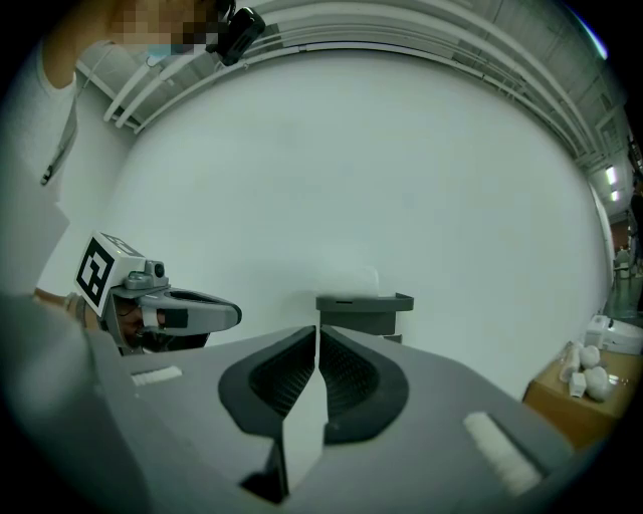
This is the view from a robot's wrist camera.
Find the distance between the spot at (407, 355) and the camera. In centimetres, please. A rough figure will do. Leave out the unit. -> 6
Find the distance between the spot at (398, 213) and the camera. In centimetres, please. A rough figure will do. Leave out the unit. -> 34
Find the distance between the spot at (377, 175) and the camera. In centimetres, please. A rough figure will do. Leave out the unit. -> 36
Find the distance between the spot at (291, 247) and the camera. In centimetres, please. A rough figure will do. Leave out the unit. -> 35
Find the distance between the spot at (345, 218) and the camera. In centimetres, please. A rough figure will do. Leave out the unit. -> 35
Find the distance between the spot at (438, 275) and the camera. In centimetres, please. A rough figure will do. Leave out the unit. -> 31
